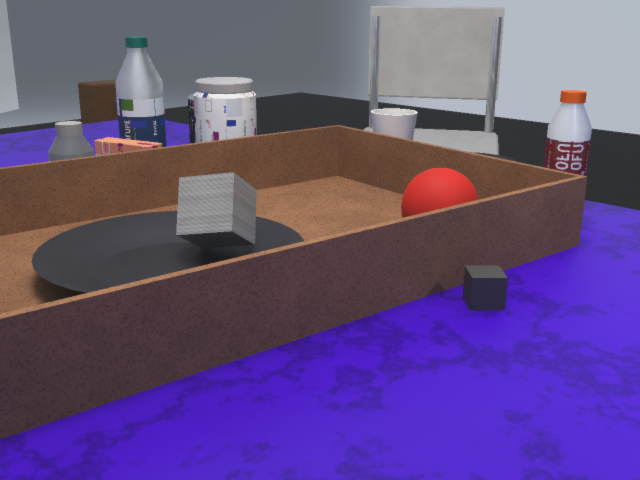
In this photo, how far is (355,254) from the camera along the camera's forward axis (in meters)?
0.584

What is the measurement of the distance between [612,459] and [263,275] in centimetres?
25.4

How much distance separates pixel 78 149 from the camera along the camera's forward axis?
865mm

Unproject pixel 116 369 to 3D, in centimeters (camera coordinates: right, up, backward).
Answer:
(-13.0, -8.3, -47.6)

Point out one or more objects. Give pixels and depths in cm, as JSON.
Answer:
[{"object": "bottle", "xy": [140, 95], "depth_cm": 99.3}]

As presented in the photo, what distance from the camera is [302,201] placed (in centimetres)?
94.0

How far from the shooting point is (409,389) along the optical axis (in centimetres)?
49.7

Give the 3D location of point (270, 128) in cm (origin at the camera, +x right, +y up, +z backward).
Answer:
(-34.5, 77.8, -518.7)

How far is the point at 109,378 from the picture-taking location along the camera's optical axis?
474 millimetres

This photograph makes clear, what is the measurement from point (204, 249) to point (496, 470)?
1.360 feet

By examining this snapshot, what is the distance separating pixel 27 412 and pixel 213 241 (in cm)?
30.4

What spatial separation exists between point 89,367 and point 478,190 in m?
0.545

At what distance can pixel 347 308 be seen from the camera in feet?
1.947

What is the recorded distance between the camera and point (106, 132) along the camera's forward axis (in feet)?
4.658

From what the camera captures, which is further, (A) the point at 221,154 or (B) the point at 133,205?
(A) the point at 221,154

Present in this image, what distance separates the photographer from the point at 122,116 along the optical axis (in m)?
1.007

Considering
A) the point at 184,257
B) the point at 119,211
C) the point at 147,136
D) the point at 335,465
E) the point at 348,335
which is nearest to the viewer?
the point at 335,465

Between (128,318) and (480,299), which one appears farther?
(480,299)
